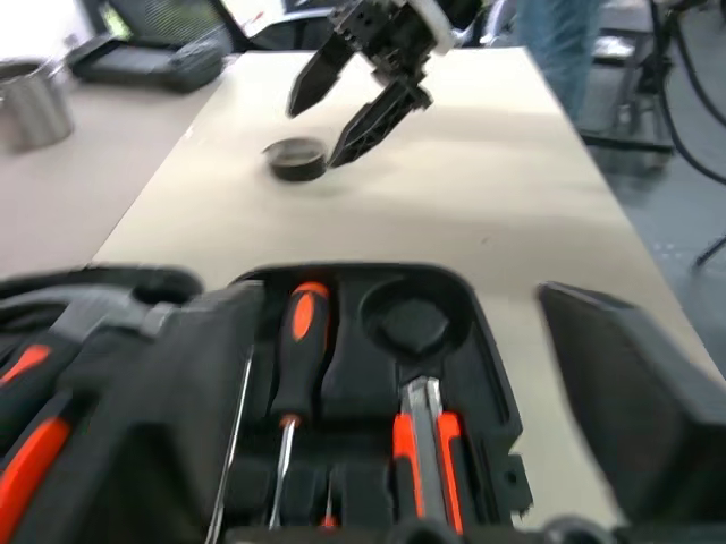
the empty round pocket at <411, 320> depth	23.8 centimeters
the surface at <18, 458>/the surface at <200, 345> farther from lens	the surface at <18, 458>
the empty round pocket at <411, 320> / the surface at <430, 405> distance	5.3 centimeters
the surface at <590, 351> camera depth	8.2 centimeters
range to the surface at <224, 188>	37.8 centimeters
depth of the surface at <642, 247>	30.4 centimeters
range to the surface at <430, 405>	19.7 centimeters
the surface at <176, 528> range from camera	7.2 centimeters
